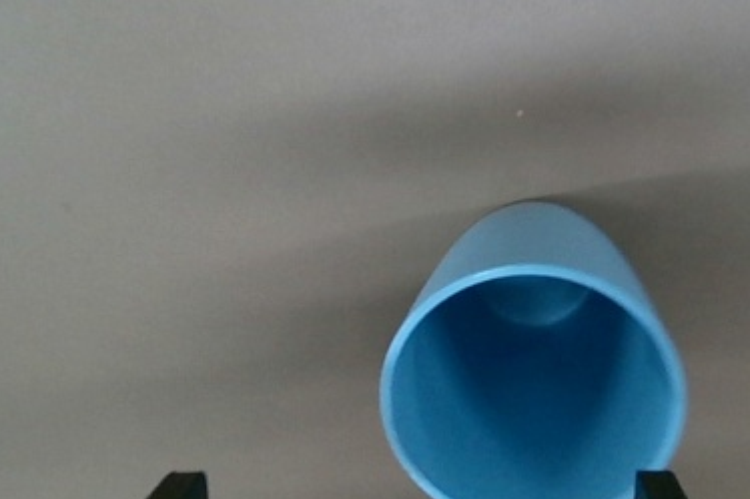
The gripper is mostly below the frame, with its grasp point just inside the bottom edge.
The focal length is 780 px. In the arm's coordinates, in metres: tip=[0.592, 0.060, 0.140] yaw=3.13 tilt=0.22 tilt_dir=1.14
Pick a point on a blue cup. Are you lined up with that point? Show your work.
Blue cup: pixel (534, 389)
Spot straight below the gripper: (479, 245)
Gap right in the picture ≈ 0.023 m
Gap up in the picture ≈ -0.046 m
Picture right, in the arm's axes = (cos(yaw), sin(yaw)) = (cos(3.13), sin(3.13)) = (-1.000, 0.012)
Picture up, in the arm's axes = (-sin(yaw), cos(yaw)) = (-0.012, -1.000)
Move = gap right × picture right + gap up × picture up = 0.023 × (-1.000, 0.012) + (-0.046) × (-0.012, -1.000) = (-0.022, 0.046) m
Target = tip + move = (0.592, 0.060) + (-0.022, 0.046) = (0.570, 0.106) m
Distance to move = √((-0.022)² + 0.046²) = 0.051 m
Lined up (within 0.02 m)? 0.051 ≥ 0.02, so no
